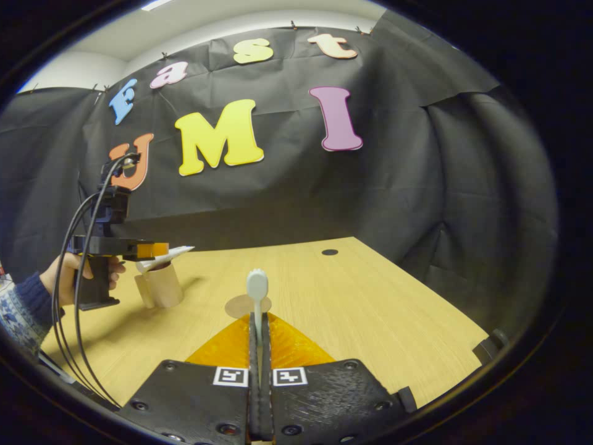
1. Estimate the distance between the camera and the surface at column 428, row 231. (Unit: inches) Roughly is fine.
~28 inches
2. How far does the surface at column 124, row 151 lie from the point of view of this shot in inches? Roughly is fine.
~26 inches
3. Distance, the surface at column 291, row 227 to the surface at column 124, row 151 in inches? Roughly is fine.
~37 inches
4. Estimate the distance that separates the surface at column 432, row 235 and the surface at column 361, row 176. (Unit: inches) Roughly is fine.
~17 inches
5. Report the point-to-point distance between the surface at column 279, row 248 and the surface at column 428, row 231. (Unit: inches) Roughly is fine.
~25 inches
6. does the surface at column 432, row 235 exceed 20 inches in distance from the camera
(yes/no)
yes
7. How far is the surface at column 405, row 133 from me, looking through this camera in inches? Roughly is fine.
~25 inches
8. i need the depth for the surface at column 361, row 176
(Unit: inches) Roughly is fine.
~27 inches
